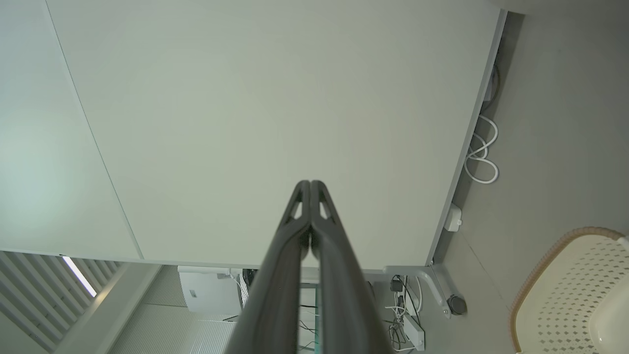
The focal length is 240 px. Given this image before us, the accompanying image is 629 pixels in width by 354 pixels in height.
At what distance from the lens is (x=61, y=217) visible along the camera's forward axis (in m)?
0.817

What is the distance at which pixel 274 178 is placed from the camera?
0.783 meters

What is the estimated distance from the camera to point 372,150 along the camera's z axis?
29.19 inches

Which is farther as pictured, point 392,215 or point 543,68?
point 392,215

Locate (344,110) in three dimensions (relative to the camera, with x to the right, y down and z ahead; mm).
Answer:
(86, -182, 685)

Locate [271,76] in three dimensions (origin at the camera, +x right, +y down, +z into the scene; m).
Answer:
(-0.115, -0.258, 0.634)

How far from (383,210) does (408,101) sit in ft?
1.235

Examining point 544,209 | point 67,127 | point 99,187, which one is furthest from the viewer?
point 99,187

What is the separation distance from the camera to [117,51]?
58.0 centimetres

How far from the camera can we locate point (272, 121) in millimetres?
692

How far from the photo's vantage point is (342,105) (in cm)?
67.8

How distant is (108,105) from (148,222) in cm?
43.5

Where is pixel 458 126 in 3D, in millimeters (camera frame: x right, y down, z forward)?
(426, -141, 701)

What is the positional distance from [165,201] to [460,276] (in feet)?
3.570

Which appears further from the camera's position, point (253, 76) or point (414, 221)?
point (414, 221)

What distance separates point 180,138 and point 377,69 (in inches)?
23.35

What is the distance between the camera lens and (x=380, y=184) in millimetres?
797

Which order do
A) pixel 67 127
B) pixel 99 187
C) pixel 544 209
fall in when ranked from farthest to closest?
pixel 99 187
pixel 67 127
pixel 544 209

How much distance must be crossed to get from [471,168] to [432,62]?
40.5 centimetres

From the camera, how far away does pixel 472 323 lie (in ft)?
2.563

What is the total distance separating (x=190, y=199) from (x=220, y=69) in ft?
1.479

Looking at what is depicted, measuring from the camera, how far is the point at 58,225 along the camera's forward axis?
833 millimetres

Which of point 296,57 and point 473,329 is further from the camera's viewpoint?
point 473,329
